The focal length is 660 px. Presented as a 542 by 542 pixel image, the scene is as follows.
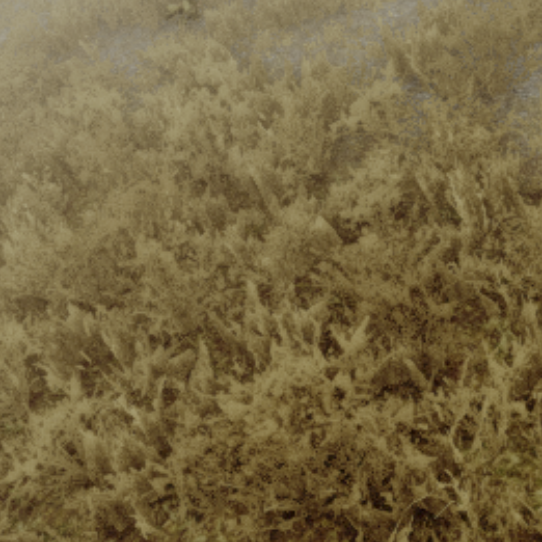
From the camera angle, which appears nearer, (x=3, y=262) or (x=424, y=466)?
(x=424, y=466)

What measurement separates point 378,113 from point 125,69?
7.86 ft

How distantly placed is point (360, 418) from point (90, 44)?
5.51 m

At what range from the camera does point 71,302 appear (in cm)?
413

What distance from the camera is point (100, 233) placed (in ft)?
12.9

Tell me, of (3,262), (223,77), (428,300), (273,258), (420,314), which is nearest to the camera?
(428,300)

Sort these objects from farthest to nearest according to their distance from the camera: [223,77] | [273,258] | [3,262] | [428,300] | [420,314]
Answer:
[223,77] → [3,262] → [273,258] → [420,314] → [428,300]

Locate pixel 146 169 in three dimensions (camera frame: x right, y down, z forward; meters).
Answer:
(-0.87, -0.74, 4.78)

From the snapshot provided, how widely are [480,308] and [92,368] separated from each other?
214 cm

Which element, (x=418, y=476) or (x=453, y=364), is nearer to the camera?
(x=418, y=476)

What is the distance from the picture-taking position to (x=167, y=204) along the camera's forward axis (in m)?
4.00

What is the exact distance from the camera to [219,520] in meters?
3.17

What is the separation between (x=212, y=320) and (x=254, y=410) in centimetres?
119

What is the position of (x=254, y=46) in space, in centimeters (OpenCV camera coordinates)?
(-16, -205, 584)

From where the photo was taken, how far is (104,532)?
330cm

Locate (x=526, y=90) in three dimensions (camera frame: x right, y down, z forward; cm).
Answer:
(179, -125, 435)

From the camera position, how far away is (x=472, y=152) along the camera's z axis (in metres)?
3.71

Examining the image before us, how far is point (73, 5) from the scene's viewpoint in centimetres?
718

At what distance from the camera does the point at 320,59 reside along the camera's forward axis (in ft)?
16.3

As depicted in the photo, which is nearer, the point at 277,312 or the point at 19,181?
the point at 277,312

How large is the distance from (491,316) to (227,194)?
2.09 m

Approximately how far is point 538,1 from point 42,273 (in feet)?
12.8

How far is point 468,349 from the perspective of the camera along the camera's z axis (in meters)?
3.28
